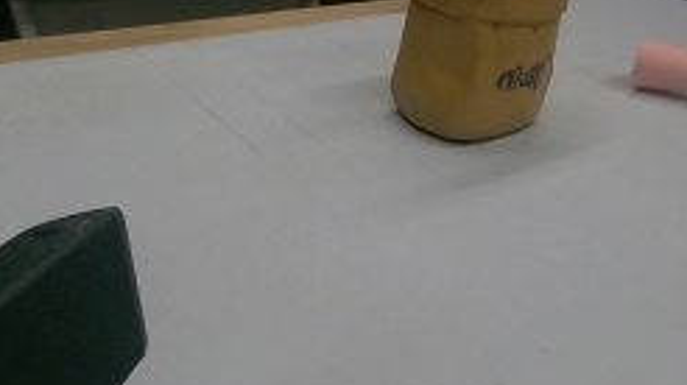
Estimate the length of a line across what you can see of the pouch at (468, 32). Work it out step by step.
Real size ≈ 7.4 cm
Opposite edges: (406, 20), (554, 51)
Size in the image = sqrt((554 - 406)^2 + (51 - 20)^2) = 151 px
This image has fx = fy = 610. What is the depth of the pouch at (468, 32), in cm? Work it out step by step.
Depth = focal length * real size / size in the image = 610 * 7.4 / 151 = 29.9 cm
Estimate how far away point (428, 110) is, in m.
0.30
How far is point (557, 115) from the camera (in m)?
0.35
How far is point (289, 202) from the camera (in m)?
0.25
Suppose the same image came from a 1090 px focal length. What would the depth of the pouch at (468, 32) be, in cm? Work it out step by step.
Depth = focal length * real size / size in the image = 1090 * 7.4 / 151 = 53.4 cm
